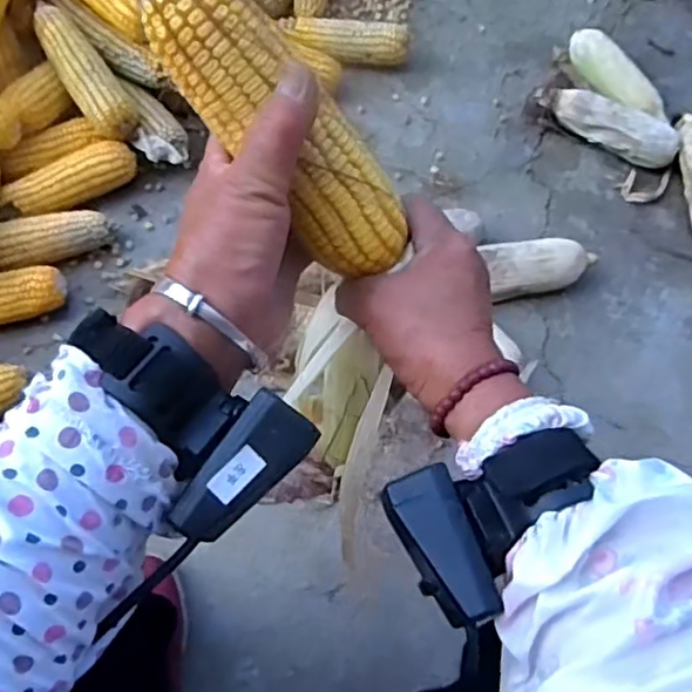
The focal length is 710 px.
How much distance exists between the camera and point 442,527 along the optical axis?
31.7 cm

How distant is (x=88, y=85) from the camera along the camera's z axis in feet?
2.69

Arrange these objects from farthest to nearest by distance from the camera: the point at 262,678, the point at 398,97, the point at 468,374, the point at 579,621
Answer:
the point at 398,97 > the point at 262,678 > the point at 468,374 > the point at 579,621

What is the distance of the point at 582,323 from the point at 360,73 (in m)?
0.45

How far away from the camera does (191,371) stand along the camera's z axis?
288mm

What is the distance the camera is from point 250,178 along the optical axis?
302 mm

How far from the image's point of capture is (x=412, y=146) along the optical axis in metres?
0.92

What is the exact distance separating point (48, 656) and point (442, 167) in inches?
30.39

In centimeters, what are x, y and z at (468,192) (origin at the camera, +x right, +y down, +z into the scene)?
(15.4, -19.3, 89.8)

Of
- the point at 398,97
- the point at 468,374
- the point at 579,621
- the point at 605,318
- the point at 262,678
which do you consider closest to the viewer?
the point at 579,621

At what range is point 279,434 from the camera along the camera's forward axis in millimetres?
307

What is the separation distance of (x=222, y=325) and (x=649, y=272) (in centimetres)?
70.5

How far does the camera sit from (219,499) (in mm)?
294

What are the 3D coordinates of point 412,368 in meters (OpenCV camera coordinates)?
(0.032, 0.011, 0.344)

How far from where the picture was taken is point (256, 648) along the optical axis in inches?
26.40

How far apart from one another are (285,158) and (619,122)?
71.6 centimetres

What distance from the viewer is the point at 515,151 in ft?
3.03

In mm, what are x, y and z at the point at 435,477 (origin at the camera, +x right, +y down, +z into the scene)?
(41, 60, 323)

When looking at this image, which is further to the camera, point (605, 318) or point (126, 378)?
point (605, 318)

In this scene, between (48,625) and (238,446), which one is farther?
(238,446)

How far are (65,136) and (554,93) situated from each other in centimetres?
60.8

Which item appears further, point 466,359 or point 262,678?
point 262,678

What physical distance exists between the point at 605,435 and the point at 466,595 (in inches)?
20.31
